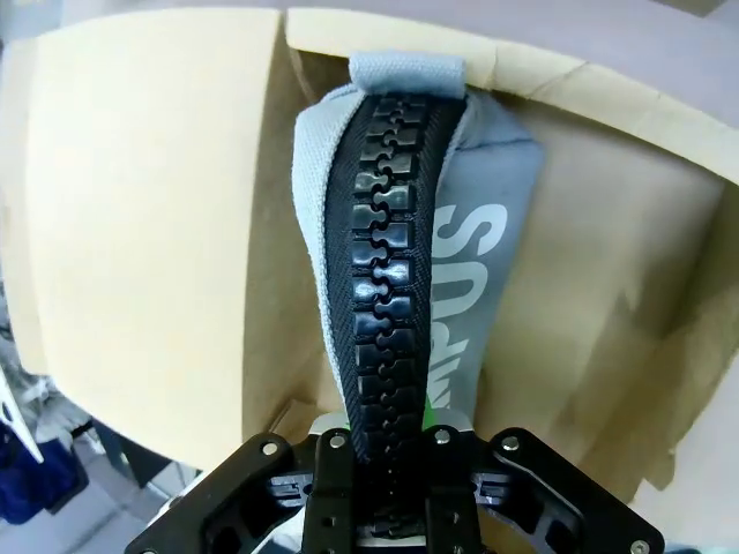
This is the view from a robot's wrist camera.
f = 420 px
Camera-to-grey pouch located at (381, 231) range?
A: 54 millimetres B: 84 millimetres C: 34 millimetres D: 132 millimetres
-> B
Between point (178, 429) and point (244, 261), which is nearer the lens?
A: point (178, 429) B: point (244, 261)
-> B
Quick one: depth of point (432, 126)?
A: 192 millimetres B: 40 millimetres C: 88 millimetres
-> C
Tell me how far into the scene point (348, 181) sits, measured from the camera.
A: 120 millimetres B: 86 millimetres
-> B
